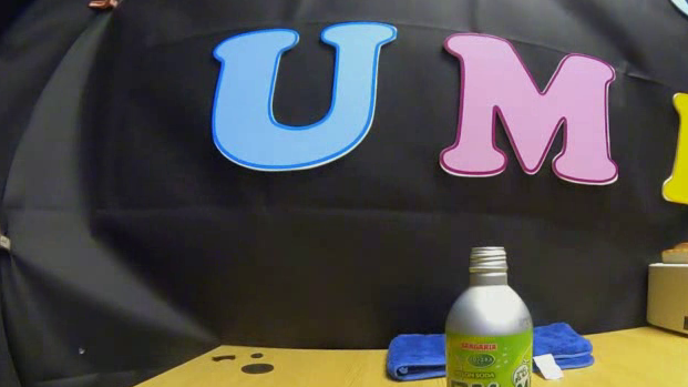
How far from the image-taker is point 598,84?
55.4cm

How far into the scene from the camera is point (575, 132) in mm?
529

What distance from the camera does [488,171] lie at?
1.745 ft

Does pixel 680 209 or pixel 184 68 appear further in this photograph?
pixel 184 68

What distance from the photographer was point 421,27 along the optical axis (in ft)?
2.119

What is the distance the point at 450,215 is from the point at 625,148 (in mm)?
389

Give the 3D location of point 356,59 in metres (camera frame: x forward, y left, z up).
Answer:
(0.627, -0.005, 0.286)

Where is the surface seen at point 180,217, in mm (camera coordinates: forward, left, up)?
(624, 315, -35)

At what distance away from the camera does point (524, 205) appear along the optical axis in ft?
1.690

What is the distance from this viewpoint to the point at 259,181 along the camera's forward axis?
0.595 metres

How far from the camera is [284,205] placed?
57.7cm

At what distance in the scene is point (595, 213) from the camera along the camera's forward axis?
0.491 meters

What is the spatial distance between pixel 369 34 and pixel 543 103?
36.5 centimetres

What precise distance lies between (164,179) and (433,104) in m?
0.529

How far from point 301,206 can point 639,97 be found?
726 mm

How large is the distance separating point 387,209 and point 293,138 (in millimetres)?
209

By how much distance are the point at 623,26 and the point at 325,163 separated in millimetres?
782

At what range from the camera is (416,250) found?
52.6 centimetres

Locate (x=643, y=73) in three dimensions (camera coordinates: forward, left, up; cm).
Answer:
(53.7, -60.5, 35.3)

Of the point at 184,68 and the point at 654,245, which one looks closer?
the point at 654,245
